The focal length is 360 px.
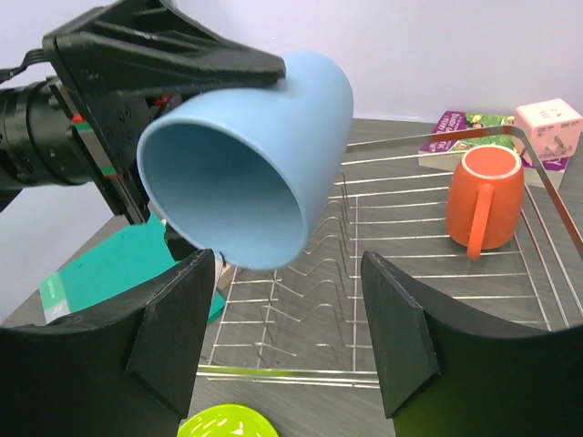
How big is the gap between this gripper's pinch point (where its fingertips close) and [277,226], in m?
0.02

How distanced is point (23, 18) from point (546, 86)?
0.84 m

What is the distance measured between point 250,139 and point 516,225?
0.41 meters

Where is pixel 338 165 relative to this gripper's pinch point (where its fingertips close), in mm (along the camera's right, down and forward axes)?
(23, -42, 11)

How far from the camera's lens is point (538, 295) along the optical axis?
396mm

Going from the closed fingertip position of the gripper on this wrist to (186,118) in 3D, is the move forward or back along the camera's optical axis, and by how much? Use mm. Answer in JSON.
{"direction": "back", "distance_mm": 29}

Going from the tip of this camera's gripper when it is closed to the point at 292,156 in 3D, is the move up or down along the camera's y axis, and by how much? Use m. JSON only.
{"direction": "up", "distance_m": 0.040}

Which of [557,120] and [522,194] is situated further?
[557,120]

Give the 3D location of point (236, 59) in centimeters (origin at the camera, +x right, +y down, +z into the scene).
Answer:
(-2.2, -6.3, 14.0)

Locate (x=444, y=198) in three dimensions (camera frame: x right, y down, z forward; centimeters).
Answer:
(22.6, -3.0, 53.1)

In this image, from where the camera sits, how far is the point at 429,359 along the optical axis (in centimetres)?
7.5

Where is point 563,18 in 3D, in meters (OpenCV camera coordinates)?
(0.356, -0.263, 0.466)

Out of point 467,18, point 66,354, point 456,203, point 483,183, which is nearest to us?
point 66,354

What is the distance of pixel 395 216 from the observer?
1.748ft

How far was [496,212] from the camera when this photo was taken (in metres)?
0.39

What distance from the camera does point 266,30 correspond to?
718mm

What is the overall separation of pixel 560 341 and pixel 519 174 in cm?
38.2

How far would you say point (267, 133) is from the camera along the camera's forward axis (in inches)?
4.80

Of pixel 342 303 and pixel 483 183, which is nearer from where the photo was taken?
pixel 483 183

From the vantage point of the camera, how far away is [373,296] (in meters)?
0.13

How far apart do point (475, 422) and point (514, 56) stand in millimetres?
615

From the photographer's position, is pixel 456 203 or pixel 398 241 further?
pixel 398 241

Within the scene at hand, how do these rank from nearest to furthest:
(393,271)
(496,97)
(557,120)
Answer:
1. (393,271)
2. (557,120)
3. (496,97)

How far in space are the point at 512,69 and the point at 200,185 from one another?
56.6 centimetres

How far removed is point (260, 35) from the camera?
2.407 ft

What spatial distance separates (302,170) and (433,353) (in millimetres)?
74

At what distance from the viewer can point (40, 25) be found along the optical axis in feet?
2.00
